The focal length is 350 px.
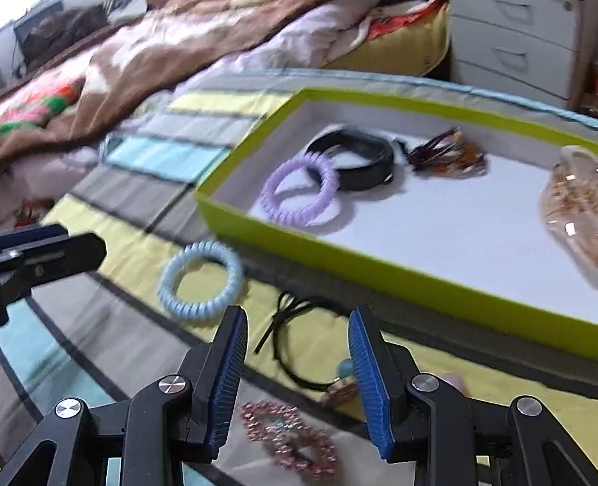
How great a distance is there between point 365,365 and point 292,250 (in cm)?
10.2

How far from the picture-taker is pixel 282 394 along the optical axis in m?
0.15

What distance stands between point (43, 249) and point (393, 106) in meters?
0.25

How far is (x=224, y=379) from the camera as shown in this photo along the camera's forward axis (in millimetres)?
82

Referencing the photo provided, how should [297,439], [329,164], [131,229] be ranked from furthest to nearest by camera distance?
1. [131,229]
2. [329,164]
3. [297,439]

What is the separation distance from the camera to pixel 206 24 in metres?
0.94

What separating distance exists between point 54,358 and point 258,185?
18.8cm

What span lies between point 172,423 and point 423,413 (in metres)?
0.06

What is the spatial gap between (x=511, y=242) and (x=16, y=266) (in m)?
0.24

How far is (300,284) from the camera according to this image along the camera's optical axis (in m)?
0.19

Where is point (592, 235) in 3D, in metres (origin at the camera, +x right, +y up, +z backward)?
(0.157, 0.002, -0.141)

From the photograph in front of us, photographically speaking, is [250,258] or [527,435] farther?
[250,258]

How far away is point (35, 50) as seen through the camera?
155.8 cm

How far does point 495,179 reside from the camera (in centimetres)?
21.3

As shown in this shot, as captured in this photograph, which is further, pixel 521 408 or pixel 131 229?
pixel 131 229

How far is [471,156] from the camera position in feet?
0.72

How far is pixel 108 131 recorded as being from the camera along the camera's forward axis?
52.9cm

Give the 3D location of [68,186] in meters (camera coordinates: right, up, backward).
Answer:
(-0.383, 0.090, -0.493)

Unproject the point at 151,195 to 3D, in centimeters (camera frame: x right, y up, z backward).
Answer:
(-12.1, 3.9, -27.1)

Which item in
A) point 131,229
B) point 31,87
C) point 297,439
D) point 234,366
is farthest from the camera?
point 31,87

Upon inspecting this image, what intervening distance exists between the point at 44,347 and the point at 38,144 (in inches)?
18.37

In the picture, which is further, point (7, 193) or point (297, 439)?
point (7, 193)

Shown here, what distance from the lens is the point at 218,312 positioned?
18.6cm
